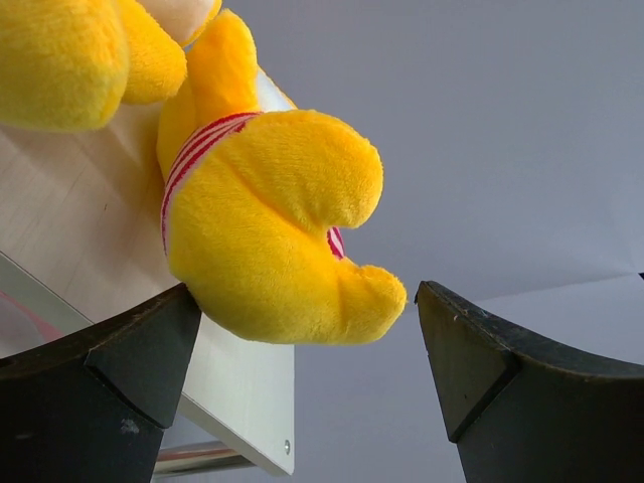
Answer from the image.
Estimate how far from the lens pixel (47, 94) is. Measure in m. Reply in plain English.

Looking through the camera, pixel (47, 94) is about 0.061 m away.

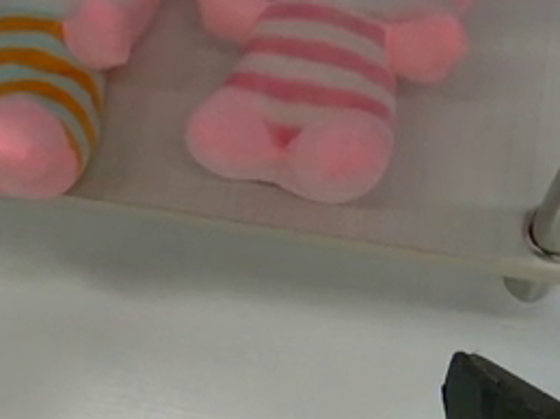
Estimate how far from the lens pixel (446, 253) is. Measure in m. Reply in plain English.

Looking through the camera, pixel (446, 253) is about 0.404 m away.

